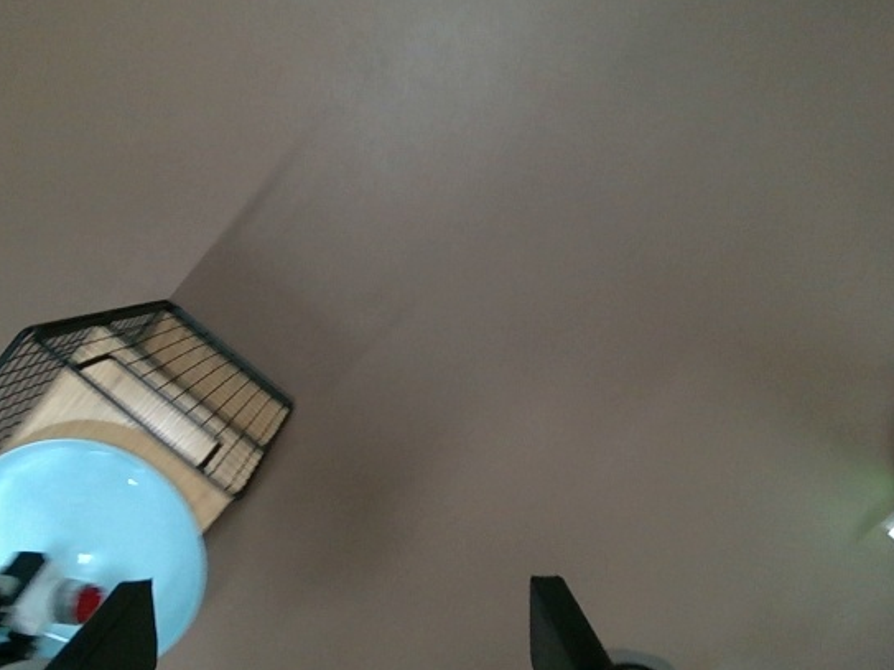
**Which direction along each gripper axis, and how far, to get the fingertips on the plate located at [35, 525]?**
24.2 centimetres to the left; 9.8 centimetres down; 29.1 centimetres forward.

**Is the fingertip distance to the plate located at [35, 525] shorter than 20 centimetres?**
No.

